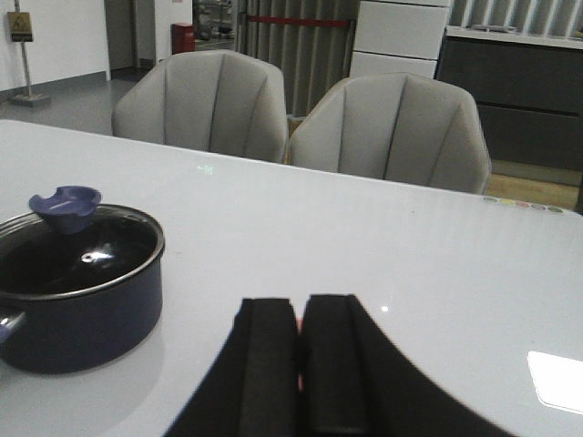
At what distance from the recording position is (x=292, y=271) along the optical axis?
0.581 metres

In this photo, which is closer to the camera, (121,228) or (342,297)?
(342,297)

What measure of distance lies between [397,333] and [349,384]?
0.426m

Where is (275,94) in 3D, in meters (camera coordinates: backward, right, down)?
(-1.141, -0.050, -0.294)

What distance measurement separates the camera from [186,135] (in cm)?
123.1

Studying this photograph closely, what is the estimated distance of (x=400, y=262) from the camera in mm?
619

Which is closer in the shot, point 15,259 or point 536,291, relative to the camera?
point 15,259

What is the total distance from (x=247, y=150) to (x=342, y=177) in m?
0.382

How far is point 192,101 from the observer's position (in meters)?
1.218

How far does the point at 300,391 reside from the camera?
0.301 ft

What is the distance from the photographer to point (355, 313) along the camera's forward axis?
113 millimetres

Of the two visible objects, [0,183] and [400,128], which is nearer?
[0,183]

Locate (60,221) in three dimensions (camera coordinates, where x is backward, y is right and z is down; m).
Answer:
(-0.401, -0.209, 0.011)

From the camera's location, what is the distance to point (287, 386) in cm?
8.6

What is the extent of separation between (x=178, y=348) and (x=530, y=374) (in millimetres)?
354

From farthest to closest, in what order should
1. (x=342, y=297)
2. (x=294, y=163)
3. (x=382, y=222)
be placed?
1. (x=294, y=163)
2. (x=382, y=222)
3. (x=342, y=297)

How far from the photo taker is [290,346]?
10.0cm

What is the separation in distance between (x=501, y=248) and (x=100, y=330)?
1.828ft

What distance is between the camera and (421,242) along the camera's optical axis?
675 mm

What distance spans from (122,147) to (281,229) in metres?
0.477

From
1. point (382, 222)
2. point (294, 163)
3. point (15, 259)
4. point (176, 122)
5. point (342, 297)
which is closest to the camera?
point (342, 297)

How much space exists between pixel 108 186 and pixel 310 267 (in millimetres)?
409

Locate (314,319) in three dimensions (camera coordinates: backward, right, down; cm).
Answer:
(-11.3, 0.5, 2.8)
